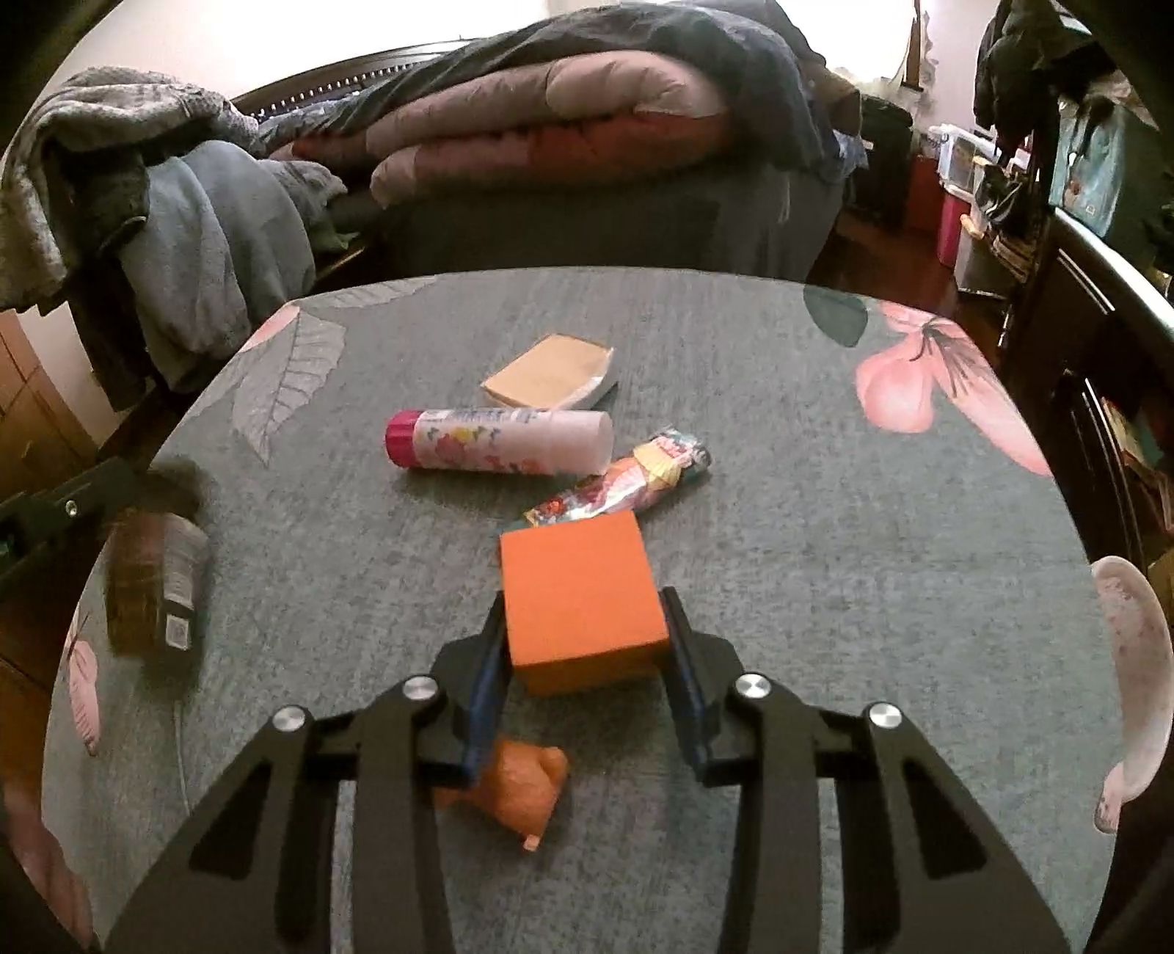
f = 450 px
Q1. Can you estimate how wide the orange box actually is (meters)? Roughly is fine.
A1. 0.03 m

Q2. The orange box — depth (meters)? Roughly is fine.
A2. 0.10 m

